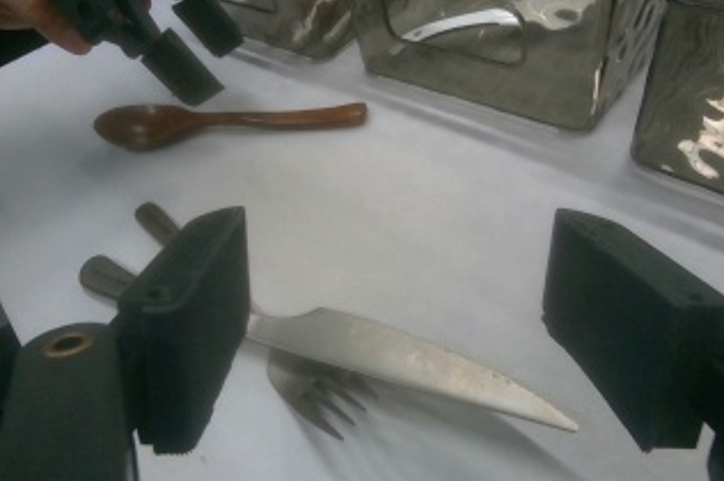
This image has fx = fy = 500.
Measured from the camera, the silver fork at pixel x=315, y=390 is 183 millimetres away.
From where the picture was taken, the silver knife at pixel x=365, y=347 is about 176 millimetres away.
